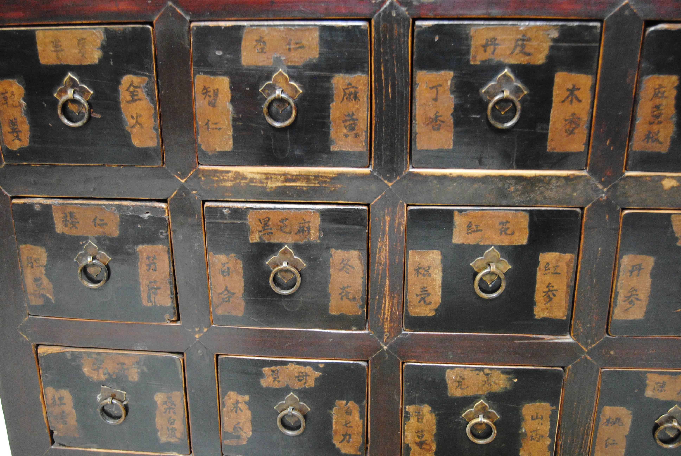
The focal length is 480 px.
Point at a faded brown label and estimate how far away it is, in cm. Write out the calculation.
Pixel: (511, 43)
Endpoints: (470, 45), (552, 41)
Span in the image = √((552 − 470)² + (45 − 41)²) = 82 px
True span ≈ 5.9 cm
Depth = focal length × true span ÷ span in the image = 480 × 5.9 ÷ 82 = 34.5 cm
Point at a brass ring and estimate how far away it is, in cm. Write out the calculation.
Pixel: (267, 109)
Endpoints: (278, 88), (281, 127)
Span in the image = √((281 − 278)² + (127 − 88)²) = 39 px
True span ≈ 2.9 cm
Depth = focal length × true span ÷ span in the image = 480 × 2.9 ÷ 39 = 35.7 cm
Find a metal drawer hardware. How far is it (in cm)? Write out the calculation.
Pixel: (502, 94)
Endpoints: (500, 128), (506, 68)
Span in the image = √((506 − 500)² + (128 − 68)²) = 60 px
True span ≈ 4.4 cm
Depth = focal length × true span ÷ span in the image = 480 × 4.4 ÷ 60 = 35.2 cm
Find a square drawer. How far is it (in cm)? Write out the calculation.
Pixel: (302, 97)
Endpoints: (194, 86), (368, 99)
Span in the image = √((368 − 194)² + (99 − 86)²) = 174 px
True span ≈ 13.1 cm
Depth = focal length × true span ÷ span in the image = 480 × 13.1 ÷ 174 = 36.1 cm
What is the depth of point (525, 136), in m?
0.357
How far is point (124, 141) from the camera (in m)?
0.375
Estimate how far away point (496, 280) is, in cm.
38.2
